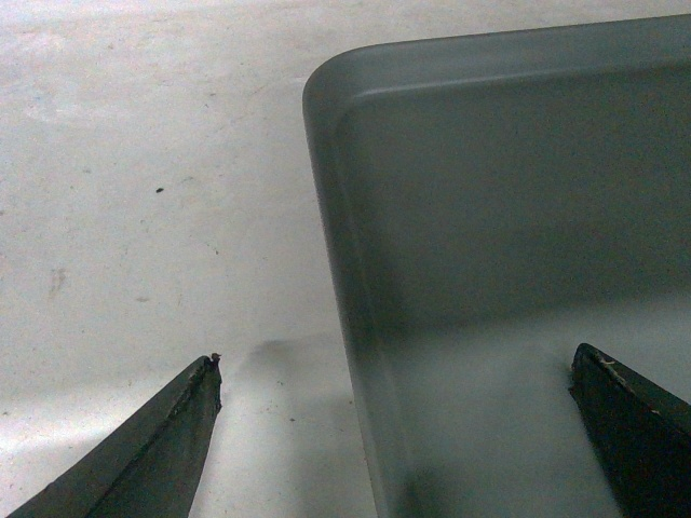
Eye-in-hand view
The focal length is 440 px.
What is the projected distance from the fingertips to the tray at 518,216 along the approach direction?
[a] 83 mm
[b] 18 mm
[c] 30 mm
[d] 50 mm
d
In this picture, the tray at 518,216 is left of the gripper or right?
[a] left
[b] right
b
